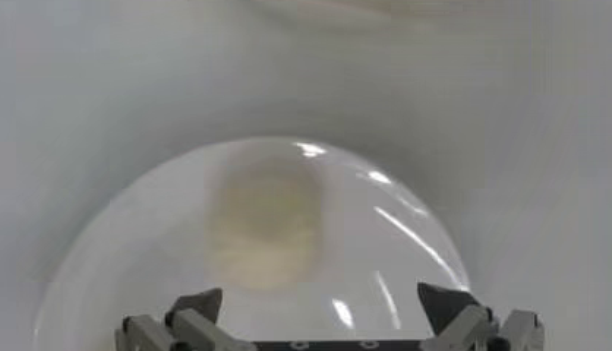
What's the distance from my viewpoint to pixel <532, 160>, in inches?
It's roughly 15.8 inches from the lens.

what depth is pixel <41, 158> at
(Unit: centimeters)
Looks like 33.5 centimeters.

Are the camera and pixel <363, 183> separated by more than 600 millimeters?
No

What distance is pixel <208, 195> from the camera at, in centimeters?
Pixel <208, 195> sits about 33.9 centimeters away.

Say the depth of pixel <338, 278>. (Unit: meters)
It's roughly 0.363 meters from the lens.

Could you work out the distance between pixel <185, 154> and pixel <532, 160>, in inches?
Estimated: 11.0 inches.

